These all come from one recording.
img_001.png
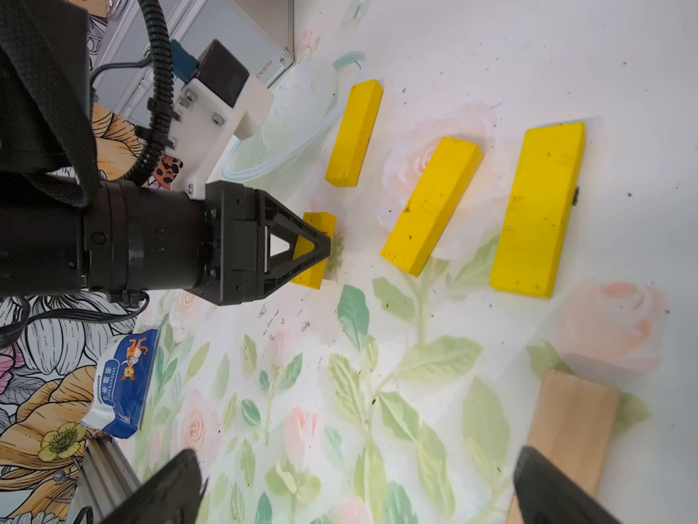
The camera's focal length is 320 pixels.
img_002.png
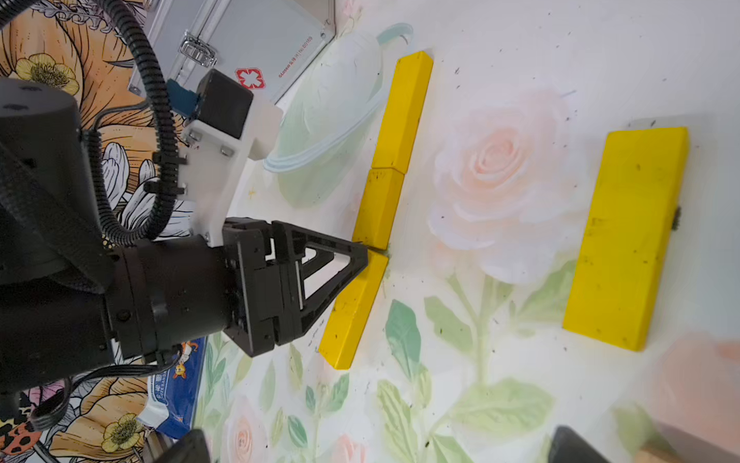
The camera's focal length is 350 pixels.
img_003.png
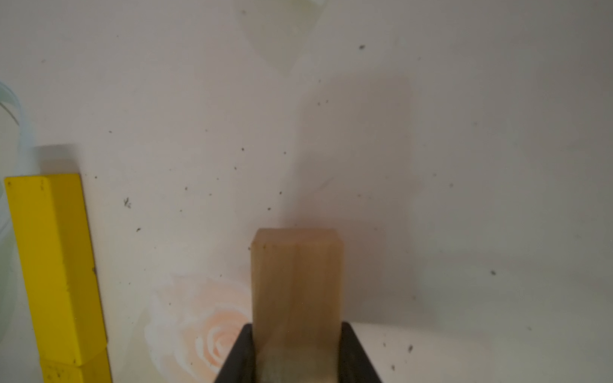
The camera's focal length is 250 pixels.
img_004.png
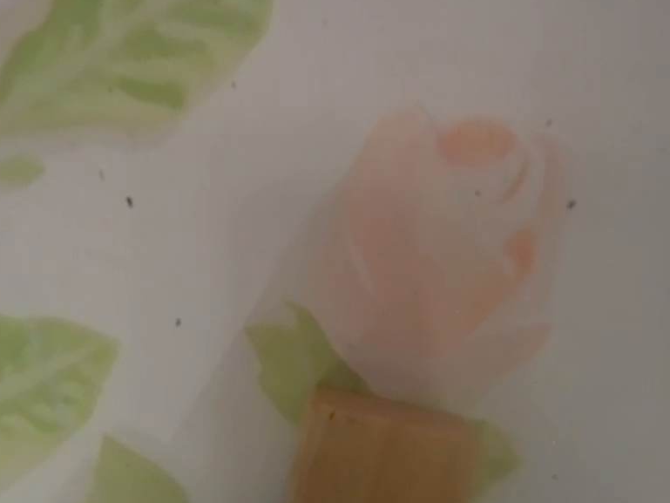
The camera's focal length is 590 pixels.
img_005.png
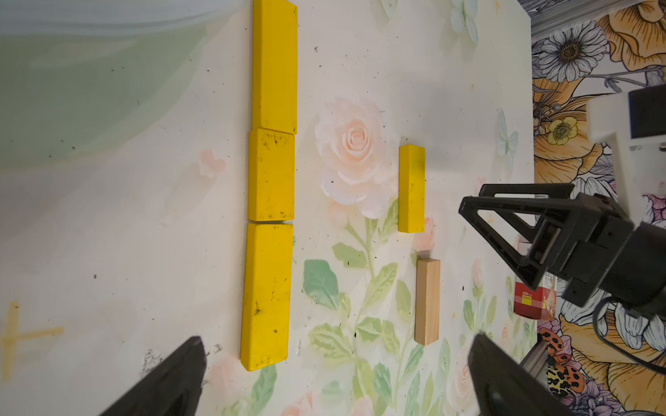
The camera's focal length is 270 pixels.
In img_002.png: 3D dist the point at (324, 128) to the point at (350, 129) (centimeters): 5
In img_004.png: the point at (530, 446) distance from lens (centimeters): 10
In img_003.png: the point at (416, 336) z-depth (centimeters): 11
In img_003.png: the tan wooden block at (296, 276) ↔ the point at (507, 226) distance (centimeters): 8
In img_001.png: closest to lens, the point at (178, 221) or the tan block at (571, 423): tan block at (571, 423)
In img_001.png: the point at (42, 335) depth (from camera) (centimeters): 56
